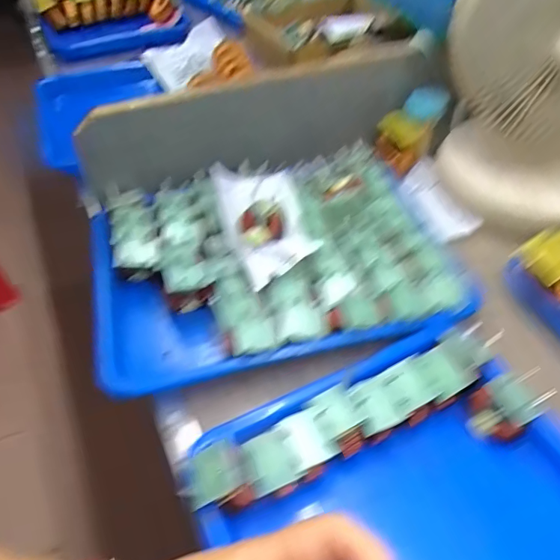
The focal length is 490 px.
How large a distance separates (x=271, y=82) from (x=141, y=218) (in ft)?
0.624

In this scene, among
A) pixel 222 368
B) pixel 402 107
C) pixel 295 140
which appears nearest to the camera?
pixel 222 368

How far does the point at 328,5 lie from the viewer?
2.704 feet

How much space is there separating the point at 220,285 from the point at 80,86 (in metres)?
0.450

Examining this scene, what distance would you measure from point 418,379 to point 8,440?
4.444 feet

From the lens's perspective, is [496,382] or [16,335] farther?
[16,335]

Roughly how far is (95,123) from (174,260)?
156mm

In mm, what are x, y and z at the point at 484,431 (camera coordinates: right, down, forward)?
(149, 111, 354)

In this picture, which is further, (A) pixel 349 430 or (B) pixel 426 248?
(B) pixel 426 248

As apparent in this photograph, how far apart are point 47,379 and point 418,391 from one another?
130.9cm

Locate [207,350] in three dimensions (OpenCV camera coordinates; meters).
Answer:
(-0.063, 0.061, 0.417)

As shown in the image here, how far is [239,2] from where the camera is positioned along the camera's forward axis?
3.070 ft

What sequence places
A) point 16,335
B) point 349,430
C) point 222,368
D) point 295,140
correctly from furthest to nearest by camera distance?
point 16,335, point 295,140, point 222,368, point 349,430

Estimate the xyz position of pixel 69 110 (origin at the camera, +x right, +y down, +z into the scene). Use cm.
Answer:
(-30.8, -24.8, 70.9)

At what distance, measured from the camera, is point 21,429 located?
1.361 meters

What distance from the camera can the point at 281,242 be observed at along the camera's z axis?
439 millimetres

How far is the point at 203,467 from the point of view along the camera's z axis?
12.33 inches

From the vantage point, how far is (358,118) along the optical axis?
0.539 m

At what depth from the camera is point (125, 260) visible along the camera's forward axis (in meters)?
0.436

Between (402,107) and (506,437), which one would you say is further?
(402,107)

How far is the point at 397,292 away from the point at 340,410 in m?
0.128

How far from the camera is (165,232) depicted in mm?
454

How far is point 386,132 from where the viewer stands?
1.882 feet
